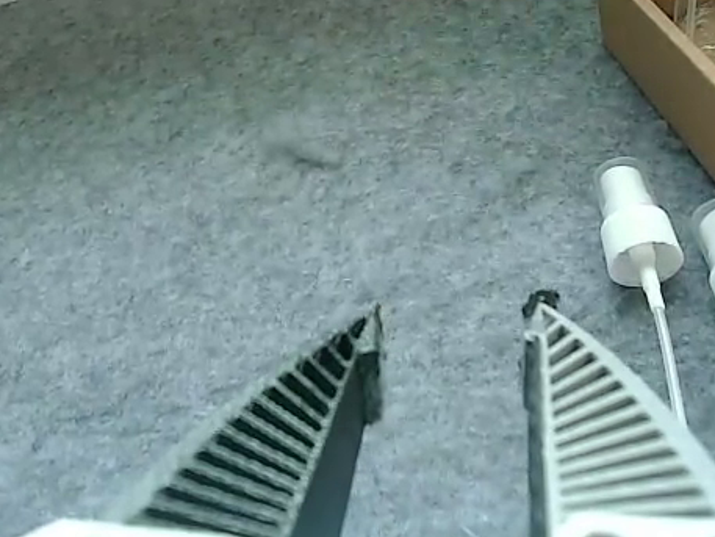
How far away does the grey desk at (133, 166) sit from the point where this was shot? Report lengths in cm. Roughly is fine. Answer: Roughly 33 cm
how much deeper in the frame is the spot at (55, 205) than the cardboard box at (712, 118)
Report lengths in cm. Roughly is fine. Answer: Roughly 10 cm
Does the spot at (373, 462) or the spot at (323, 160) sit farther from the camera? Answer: The spot at (323, 160)
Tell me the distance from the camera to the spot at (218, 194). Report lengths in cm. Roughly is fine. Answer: Roughly 30 cm
